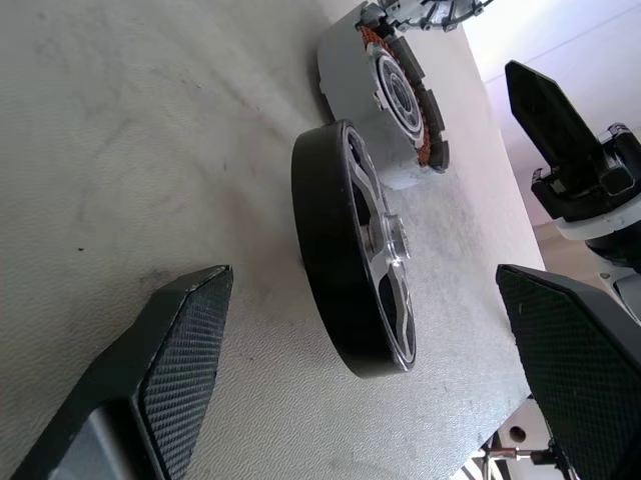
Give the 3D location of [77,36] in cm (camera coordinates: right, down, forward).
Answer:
(-6.0, -5.2, 9.7)

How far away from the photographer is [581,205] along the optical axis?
237 millimetres

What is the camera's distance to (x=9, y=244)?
0.072m

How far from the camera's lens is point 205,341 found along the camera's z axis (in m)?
0.084

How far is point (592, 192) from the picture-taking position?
23.1cm

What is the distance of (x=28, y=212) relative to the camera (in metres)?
0.076

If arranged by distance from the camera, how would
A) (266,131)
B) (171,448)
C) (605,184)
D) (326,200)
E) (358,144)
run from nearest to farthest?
1. (171,448)
2. (326,200)
3. (358,144)
4. (266,131)
5. (605,184)

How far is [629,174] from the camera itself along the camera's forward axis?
0.212 meters

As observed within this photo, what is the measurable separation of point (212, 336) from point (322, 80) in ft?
0.428

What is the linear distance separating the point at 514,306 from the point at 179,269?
0.083 m

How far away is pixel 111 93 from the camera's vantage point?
99 millimetres

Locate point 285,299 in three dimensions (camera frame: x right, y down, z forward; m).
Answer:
(-0.011, 0.018, 0.127)

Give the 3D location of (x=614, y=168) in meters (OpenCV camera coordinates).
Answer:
(0.164, -0.042, 0.215)

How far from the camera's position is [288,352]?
12.2 centimetres

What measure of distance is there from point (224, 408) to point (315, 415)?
0.120 feet

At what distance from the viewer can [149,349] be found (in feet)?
0.206

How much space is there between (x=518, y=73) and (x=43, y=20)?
0.765 ft

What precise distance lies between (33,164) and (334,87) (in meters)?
0.125

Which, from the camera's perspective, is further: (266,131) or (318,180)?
(266,131)

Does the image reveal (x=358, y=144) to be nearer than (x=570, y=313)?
No

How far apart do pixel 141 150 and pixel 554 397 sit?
4.37 inches

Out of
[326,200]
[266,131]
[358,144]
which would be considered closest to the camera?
[326,200]

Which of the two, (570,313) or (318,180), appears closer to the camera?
(570,313)
